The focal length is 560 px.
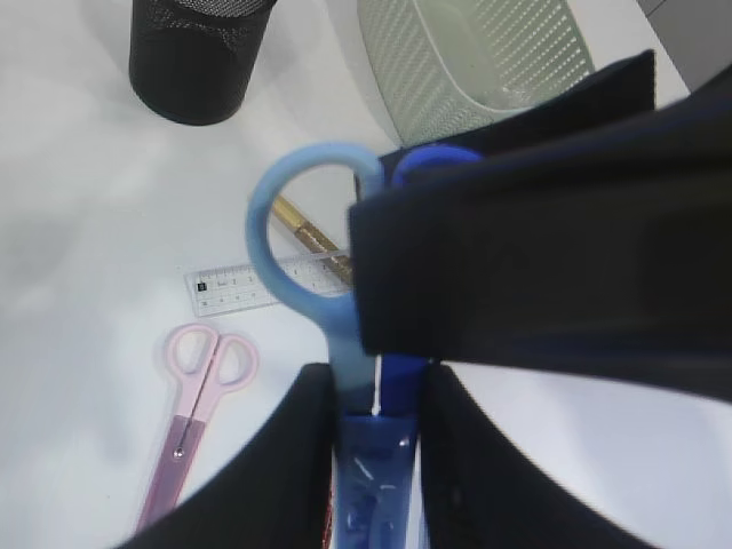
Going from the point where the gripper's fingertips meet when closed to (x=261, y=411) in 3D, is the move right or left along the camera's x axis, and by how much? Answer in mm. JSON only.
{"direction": "left", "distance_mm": 64}

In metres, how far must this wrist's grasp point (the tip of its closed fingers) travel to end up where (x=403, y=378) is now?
0.02

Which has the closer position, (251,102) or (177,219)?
(177,219)

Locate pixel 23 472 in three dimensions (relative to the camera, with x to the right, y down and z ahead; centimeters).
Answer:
(-16.8, 10.6, 27.7)

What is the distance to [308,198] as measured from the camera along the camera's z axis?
39.8 cm

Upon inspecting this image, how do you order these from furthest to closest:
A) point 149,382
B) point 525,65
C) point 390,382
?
point 525,65 > point 149,382 > point 390,382

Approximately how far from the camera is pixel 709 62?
3.449ft

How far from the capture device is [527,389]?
0.40m

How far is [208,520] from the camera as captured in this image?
6.7 centimetres

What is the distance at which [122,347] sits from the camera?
31.5cm

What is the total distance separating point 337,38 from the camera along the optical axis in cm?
47.0

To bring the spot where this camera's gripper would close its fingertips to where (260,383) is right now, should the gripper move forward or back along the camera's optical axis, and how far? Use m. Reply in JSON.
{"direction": "forward", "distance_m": 0.216}

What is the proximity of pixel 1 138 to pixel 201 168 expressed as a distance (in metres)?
0.11

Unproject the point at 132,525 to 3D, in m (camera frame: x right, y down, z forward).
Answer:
(-0.118, 0.136, 0.286)

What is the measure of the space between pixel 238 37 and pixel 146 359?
0.623 ft

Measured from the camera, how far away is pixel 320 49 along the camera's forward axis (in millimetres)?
457

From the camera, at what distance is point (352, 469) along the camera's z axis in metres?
0.11

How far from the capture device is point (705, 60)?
105.7 cm

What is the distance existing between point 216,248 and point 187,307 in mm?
43

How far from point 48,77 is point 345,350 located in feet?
1.14

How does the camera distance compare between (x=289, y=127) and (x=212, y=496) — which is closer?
(x=212, y=496)

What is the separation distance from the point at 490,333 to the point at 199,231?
0.32m

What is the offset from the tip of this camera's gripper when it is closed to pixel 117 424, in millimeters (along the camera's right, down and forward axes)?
(-134, 58, 180)

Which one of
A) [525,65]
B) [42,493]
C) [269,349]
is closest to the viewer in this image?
[42,493]

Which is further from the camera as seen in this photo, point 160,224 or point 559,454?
point 559,454

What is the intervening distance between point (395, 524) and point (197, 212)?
0.934 ft

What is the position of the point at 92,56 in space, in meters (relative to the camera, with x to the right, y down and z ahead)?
(-0.182, -0.132, 0.377)
